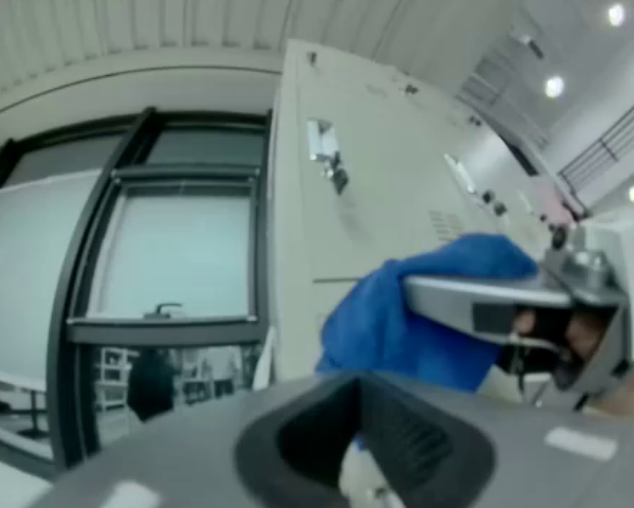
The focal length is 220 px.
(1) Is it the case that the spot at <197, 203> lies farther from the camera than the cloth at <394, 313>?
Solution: yep
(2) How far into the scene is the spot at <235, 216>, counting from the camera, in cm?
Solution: 111.6 cm
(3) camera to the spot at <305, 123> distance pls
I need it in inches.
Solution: 12.3 in
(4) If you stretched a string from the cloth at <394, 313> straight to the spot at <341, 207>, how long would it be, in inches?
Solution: 5.7 in
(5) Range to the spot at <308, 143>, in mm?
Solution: 288 mm
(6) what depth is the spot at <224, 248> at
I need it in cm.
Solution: 101.7 cm
